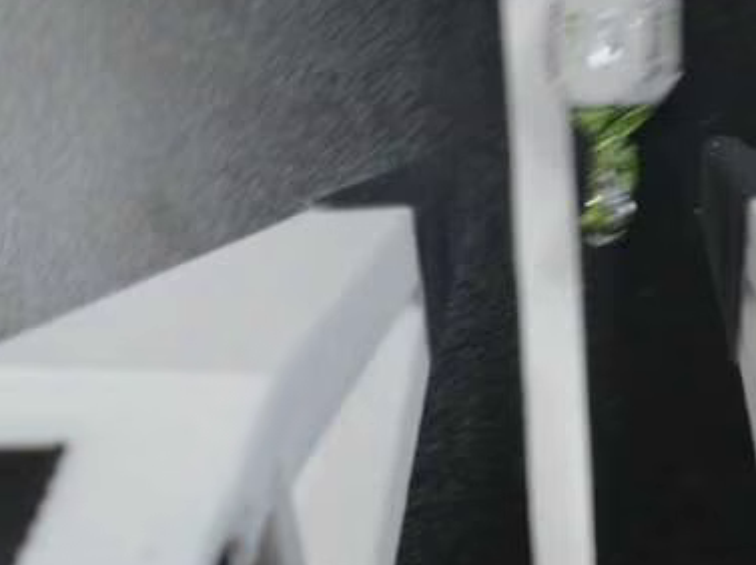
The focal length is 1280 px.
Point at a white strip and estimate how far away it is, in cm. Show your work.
Pixel: (540, 143)
Opposite edges: (518, 284), (580, 281)
Size in pixels = √((580 − 518)² + (284 − 281)²) = 62 px
Actual size ≈ 1.0 cm
Depth = focal length × actual size ÷ size in pixels = 1280 × 1.0 ÷ 62 = 20.6 cm
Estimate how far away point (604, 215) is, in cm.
21.3
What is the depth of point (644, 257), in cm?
21.2
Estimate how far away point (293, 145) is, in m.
0.217
